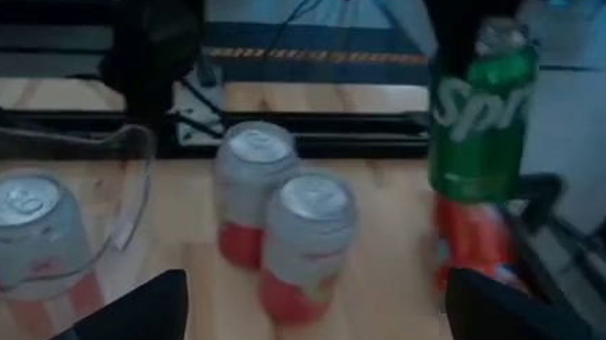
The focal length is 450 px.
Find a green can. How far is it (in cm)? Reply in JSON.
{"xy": [478, 102], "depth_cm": 28.2}
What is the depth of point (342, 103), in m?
0.63
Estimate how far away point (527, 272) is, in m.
0.43
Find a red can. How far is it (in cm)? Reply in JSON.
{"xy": [472, 233], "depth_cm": 38.5}
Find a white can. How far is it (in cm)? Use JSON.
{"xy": [311, 209], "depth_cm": 31.0}
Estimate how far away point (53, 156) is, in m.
0.51
